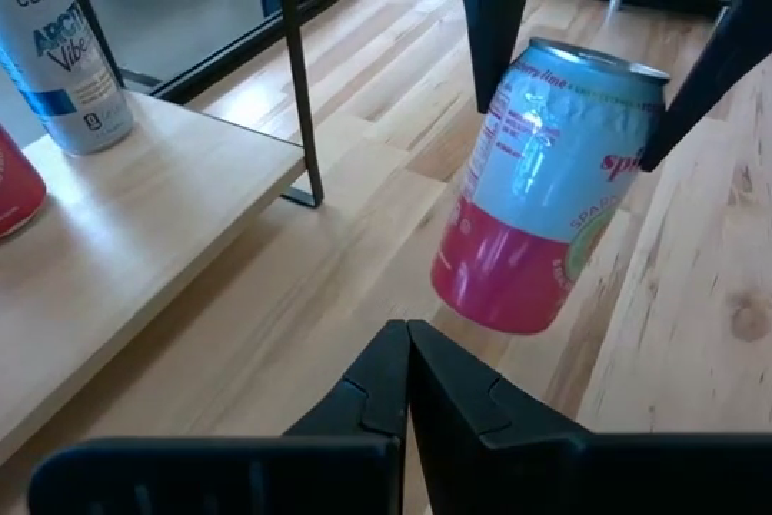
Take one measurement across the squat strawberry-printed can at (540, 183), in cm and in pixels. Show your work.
True span ≈ 6.0 cm
Endpoints: (473, 154), (612, 215)
Apparent span = sqrt((612 - 473)^2 + (215 - 154)^2) = 152 px
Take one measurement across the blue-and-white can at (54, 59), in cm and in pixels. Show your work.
True span ≈ 5.7 cm
Endpoints: (17, 85), (94, 32)
Apparent span = sqrt((94 - 17)^2 + (85 - 32)^2) = 93 px
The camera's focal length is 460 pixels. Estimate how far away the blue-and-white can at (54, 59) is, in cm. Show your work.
Distance = focal length * true span / apparent span = 460 * 5.7 / 93 = 28.2 cm
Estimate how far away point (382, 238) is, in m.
0.317
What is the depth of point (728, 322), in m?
0.256
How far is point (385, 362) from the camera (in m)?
0.081
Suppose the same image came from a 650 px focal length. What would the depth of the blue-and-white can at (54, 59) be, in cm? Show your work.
Distance = focal length * true span / apparent span = 650 * 5.7 / 93 = 39.8 cm
